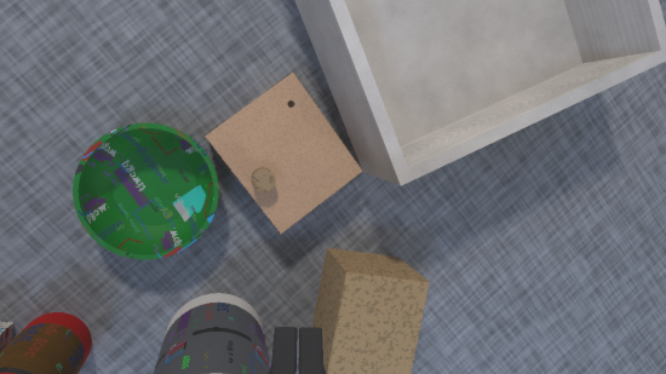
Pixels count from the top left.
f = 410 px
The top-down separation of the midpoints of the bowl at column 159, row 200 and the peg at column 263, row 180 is 6.8 cm.
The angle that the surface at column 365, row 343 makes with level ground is 0 degrees.
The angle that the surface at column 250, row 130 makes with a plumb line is 90 degrees.
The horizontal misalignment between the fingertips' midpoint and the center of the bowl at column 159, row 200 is 7.6 cm.
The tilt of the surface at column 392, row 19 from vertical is 90 degrees.
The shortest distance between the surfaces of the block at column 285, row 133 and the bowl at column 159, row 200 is 0.6 cm.
